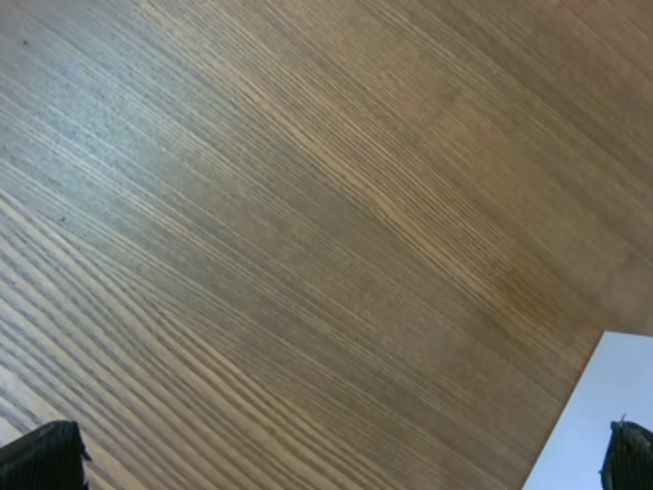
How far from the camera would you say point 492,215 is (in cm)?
34.9

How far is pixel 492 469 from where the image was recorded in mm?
336

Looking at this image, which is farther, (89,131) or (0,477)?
(89,131)

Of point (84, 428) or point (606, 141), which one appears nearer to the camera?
point (84, 428)

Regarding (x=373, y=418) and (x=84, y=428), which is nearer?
(x=84, y=428)

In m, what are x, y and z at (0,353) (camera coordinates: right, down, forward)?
(-0.170, 0.057, 0.288)

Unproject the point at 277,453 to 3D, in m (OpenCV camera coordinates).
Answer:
(-0.028, 0.120, 0.312)

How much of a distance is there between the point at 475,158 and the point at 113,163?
0.219 m

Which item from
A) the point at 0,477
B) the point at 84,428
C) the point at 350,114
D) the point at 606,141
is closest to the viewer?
the point at 0,477

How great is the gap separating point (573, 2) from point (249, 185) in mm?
260

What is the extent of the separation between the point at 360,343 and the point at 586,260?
0.166 m

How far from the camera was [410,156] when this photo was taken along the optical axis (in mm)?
341

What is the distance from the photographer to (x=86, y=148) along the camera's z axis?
0.997 ft

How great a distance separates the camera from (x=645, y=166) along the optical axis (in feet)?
1.232

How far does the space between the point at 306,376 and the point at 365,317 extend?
0.161 ft

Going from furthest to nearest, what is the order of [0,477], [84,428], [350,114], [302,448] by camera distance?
[350,114] → [302,448] → [84,428] → [0,477]

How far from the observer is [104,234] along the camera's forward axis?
0.302 m

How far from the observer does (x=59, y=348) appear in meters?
0.294

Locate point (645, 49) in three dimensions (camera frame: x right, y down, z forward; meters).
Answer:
(0.229, -0.141, 0.383)

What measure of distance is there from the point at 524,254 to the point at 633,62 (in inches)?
6.50

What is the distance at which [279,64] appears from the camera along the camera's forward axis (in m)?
0.329

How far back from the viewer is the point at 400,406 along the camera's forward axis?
328 mm

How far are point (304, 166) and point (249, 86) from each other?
5.7 centimetres
